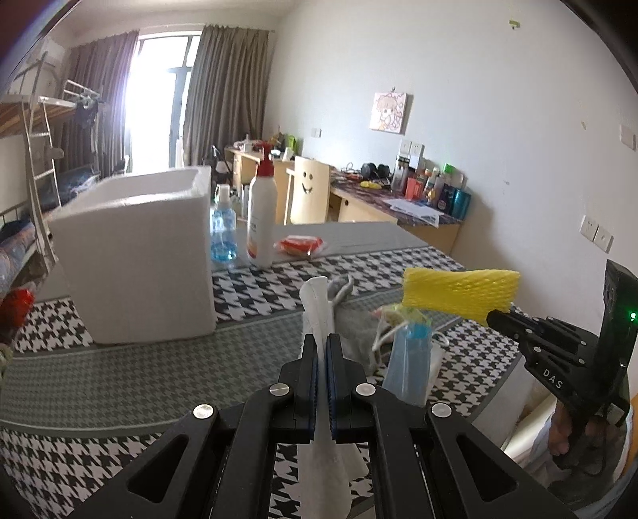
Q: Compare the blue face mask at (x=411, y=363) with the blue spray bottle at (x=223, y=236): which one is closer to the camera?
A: the blue face mask
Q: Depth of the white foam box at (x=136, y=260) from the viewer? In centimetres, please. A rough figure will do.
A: 17 centimetres
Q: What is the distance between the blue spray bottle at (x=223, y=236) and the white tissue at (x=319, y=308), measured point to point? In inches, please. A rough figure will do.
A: 12 inches
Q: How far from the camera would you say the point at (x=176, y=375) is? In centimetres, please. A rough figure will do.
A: 20 centimetres
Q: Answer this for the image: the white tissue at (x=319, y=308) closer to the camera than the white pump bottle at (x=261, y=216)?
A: yep
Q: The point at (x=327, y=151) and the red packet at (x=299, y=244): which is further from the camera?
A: the point at (x=327, y=151)
